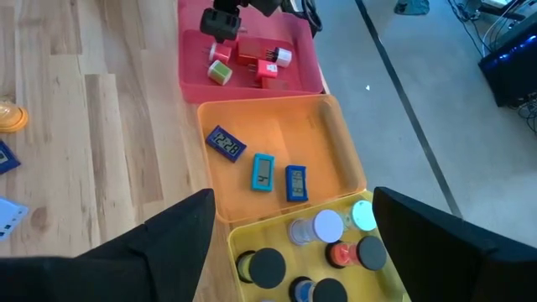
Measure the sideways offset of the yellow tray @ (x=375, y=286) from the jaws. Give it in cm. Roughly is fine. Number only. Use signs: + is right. 16
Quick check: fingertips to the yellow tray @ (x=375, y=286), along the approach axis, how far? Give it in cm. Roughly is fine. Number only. 26
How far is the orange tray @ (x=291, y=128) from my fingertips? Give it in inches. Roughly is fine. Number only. 17
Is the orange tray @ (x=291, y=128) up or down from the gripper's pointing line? down
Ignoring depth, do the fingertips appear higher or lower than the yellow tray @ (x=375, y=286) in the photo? higher
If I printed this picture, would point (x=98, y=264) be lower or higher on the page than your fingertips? lower
